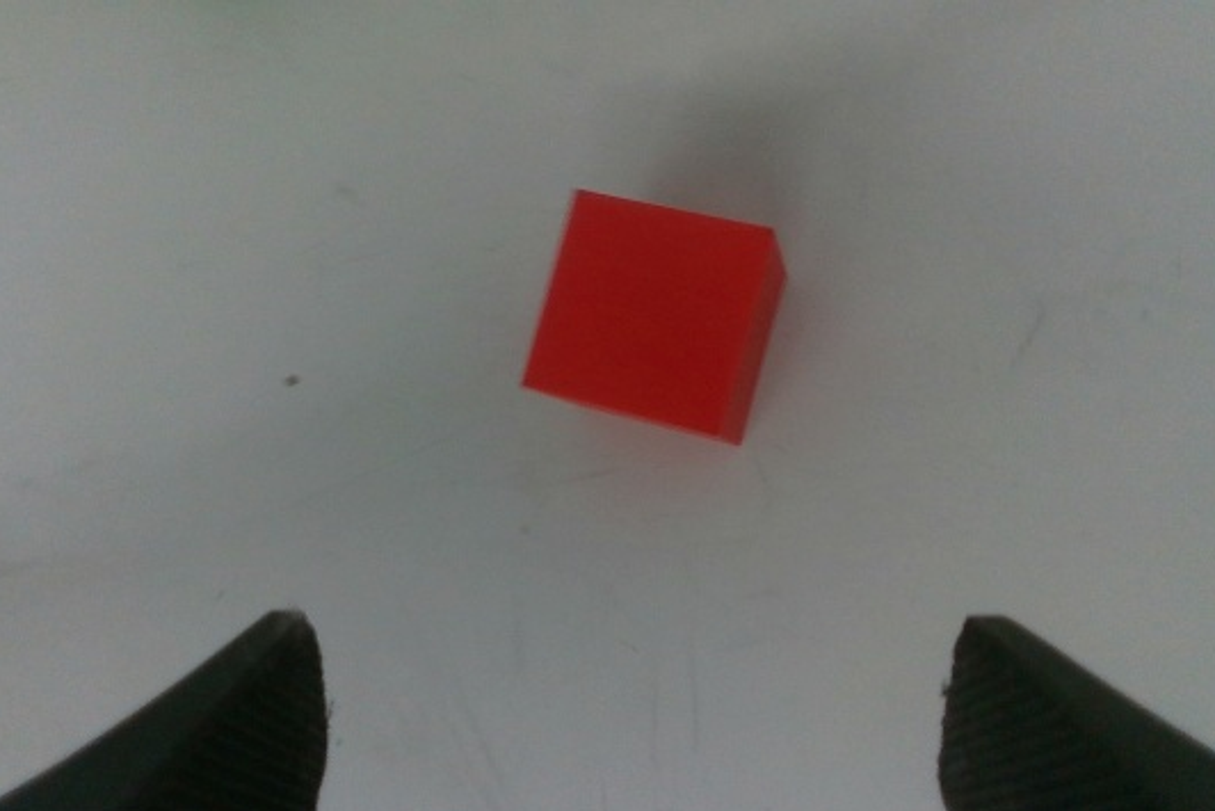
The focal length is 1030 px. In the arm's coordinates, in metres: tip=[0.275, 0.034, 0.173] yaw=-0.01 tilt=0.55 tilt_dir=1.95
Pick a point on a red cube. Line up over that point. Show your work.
Red cube: pixel (665, 272)
Going straight down, the gripper lands at: (738, 629)
Gap right in the image: about -0.009 m
Gap up in the image: about 0.080 m
Image right, in the arm's axes = (cos(yaw), sin(yaw)) = (cos(-0.01), sin(-0.01)) = (1.000, -0.010)
Image up, in the arm's axes = (-sin(yaw), cos(yaw)) = (0.010, 1.000)
Move = gap right * image right + gap up * image up = -0.009 * (1.000, -0.010) + 0.080 * (0.010, 1.000) = (-0.008, 0.080) m
New position = tip + move = (0.275, 0.034) + (-0.008, 0.080) = (0.267, 0.114) m
Length of the move = sqrt((-0.008)^2 + 0.080^2) = 0.080 m
Lined up before the move (within 0.02 m)? 0.080 >= 0.02, so no
